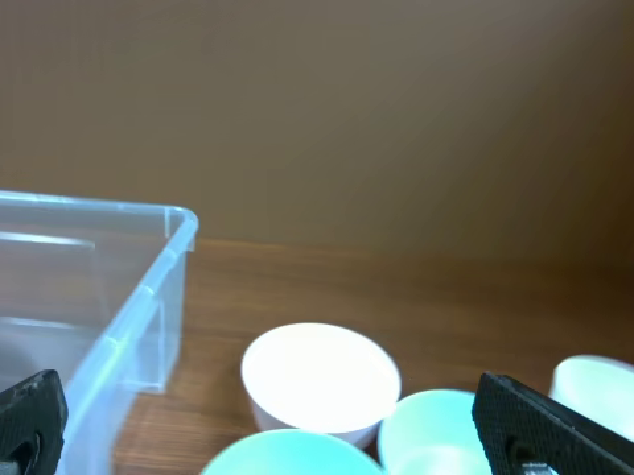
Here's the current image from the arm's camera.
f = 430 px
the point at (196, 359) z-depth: 0.395m
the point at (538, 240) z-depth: 0.666m
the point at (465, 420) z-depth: 0.326m
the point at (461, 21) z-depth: 0.536m
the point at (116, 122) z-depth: 0.565m
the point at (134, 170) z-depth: 0.594m
